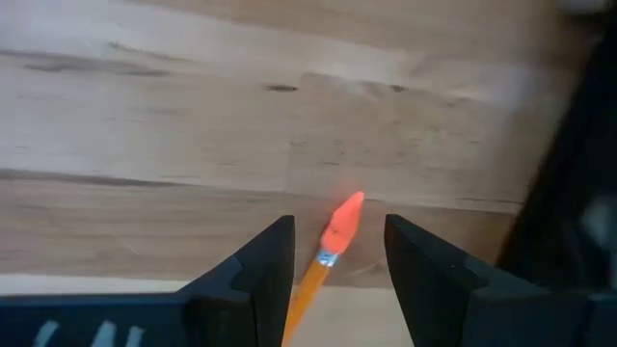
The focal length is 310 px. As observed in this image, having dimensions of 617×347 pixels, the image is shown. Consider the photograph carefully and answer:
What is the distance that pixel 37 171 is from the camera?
0.102 metres

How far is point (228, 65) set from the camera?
0.319ft

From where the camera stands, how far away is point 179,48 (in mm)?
93

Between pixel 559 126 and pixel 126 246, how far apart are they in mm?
175

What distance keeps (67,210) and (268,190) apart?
7.1 cm

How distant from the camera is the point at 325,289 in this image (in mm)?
140

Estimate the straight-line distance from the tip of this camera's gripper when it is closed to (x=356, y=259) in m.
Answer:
0.033

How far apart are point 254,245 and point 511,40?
0.108 m

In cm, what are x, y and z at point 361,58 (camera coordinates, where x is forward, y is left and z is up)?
(10.2, -1.5, 3.8)

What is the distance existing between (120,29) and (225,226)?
72 millimetres

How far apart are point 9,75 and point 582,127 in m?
0.193

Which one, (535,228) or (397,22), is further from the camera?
(535,228)

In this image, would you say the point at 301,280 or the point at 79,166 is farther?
the point at 301,280

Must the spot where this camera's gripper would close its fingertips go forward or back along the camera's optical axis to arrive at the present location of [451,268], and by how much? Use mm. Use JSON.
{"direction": "back", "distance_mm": 41}

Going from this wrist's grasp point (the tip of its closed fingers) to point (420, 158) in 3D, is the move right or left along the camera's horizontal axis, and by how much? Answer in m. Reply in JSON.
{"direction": "right", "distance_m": 0.030}

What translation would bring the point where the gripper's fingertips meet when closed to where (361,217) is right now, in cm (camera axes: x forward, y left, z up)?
(1.8, -0.8, 0.1)

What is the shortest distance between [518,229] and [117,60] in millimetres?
168

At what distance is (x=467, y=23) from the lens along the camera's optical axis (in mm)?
102

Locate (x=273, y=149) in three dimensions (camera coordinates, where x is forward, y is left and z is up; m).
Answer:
(0.111, 0.014, 0.009)

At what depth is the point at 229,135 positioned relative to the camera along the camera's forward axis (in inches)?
4.19

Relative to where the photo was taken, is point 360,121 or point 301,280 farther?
point 301,280

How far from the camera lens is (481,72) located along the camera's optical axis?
0.358 ft

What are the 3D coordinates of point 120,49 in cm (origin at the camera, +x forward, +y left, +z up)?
(9.1, 5.7, 3.7)

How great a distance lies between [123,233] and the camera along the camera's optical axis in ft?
0.380

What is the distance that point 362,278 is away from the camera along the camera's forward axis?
140 mm
